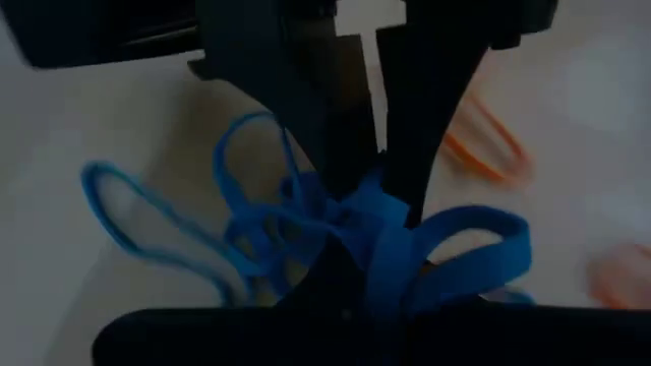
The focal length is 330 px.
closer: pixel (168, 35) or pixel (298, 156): pixel (168, 35)
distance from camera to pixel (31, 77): 6 inches
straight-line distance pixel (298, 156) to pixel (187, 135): 2 inches
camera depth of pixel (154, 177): 5 inches
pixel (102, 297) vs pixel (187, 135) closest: pixel (102, 297)
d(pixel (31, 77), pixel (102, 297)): 4 inches
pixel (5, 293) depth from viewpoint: 4 inches
